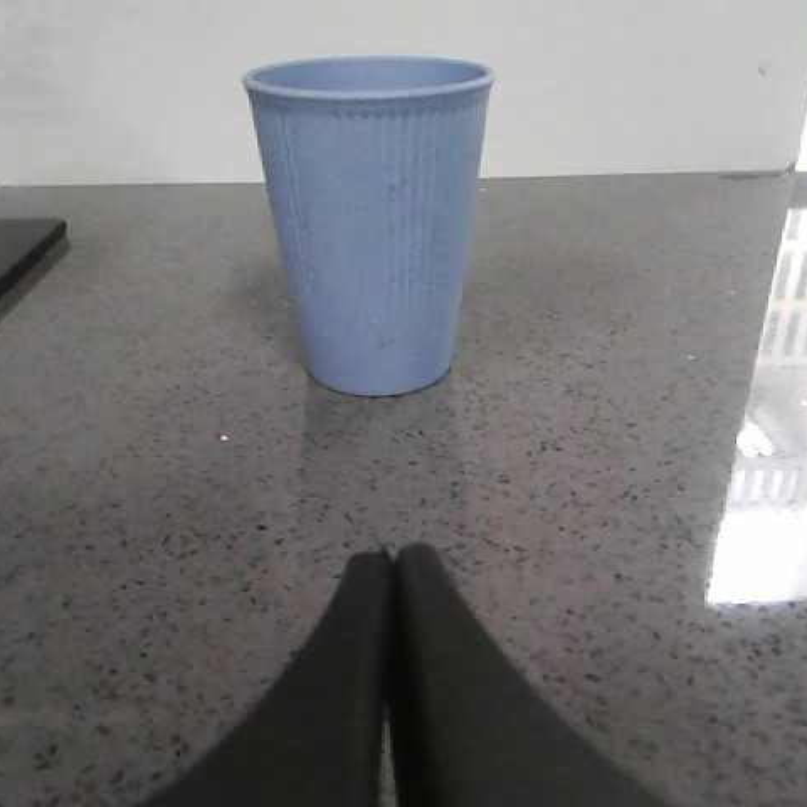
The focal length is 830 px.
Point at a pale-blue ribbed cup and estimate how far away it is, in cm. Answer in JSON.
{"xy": [370, 221], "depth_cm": 25.6}
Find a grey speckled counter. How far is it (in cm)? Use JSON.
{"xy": [597, 422], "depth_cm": 28.1}
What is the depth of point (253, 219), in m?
0.485
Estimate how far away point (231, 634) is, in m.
0.198
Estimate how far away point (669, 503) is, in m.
0.242
